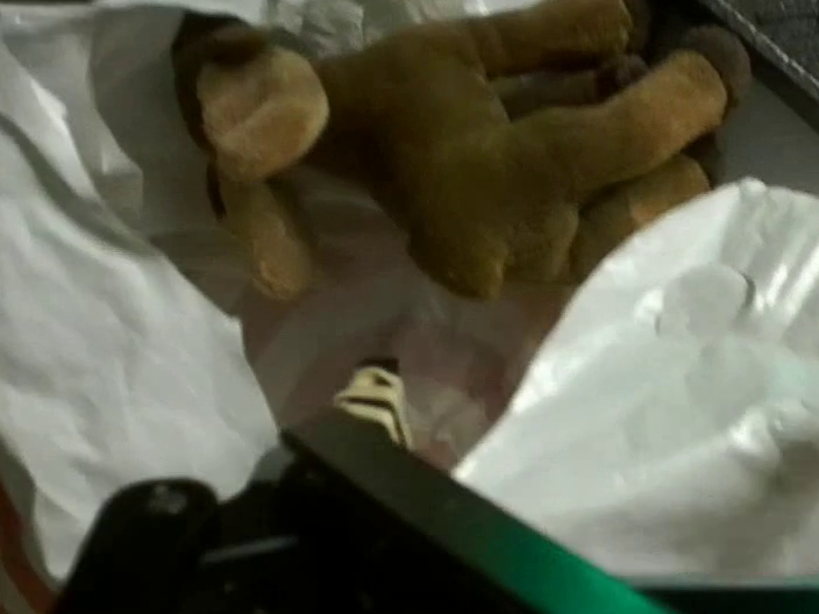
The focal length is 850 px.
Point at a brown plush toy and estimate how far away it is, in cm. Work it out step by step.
Location: (520, 173)
Endpoints: (457, 20), (485, 298)
Size in the image = √((485 − 457)² + (298 − 20)²) = 279 px
Actual size ≈ 8.1 cm
Distance = focal length × actual size ÷ size in the image = 850 × 8.1 ÷ 279 = 24.7 cm
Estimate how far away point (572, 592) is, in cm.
8.3
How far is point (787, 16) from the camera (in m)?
0.280
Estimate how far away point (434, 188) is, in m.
0.230
